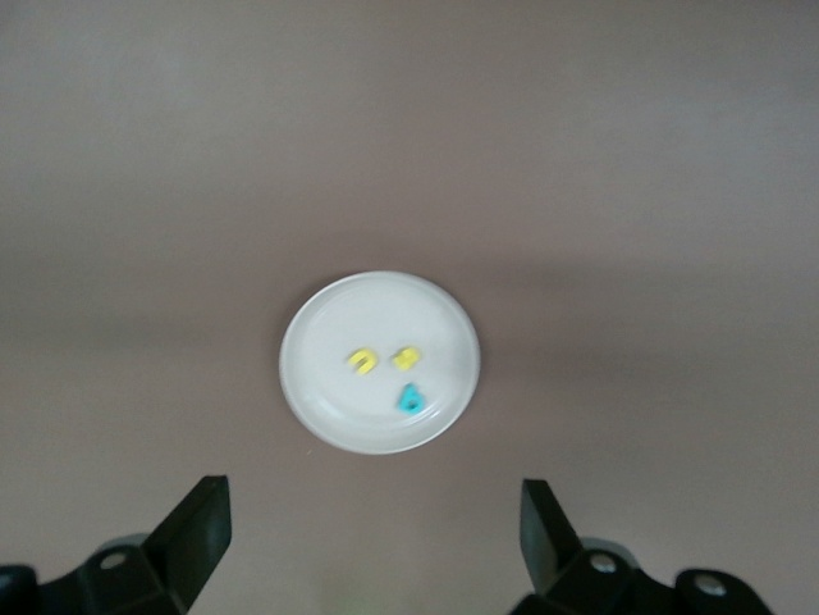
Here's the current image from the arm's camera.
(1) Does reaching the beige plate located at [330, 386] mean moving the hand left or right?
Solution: left
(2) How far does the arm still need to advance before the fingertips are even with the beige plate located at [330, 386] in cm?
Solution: 35.7
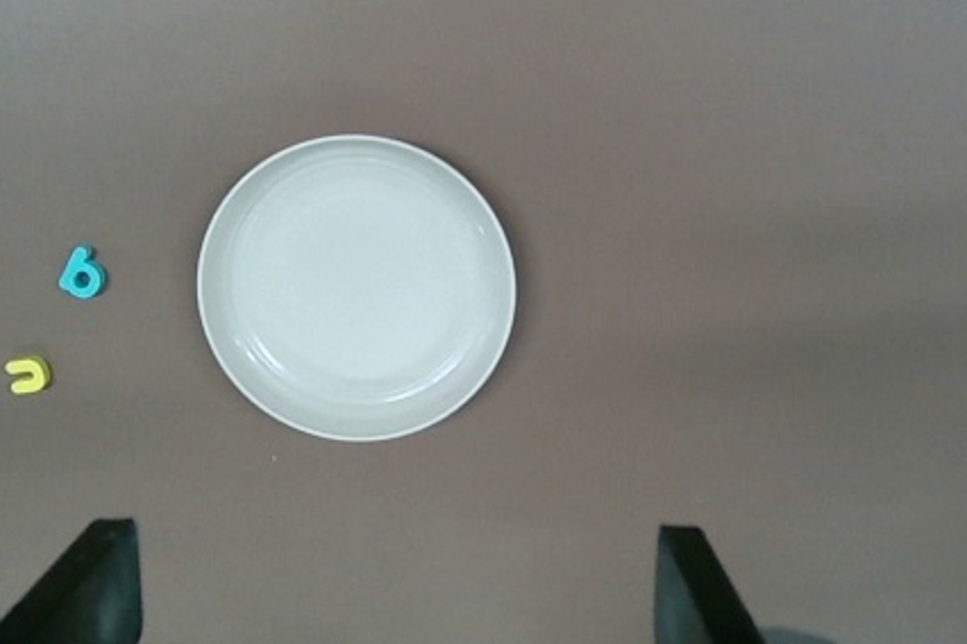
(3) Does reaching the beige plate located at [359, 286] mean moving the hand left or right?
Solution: left
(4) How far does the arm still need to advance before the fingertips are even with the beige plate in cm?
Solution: 40.5
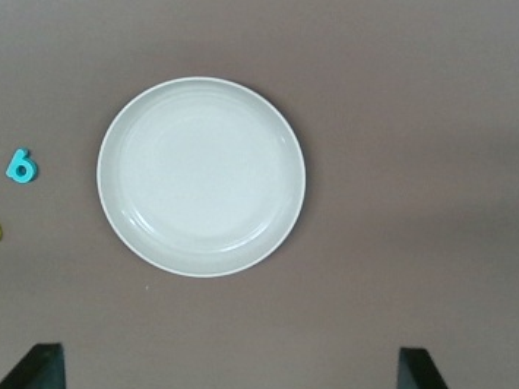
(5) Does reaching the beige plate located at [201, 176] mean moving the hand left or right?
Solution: left
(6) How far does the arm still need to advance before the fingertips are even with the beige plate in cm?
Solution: 39.9
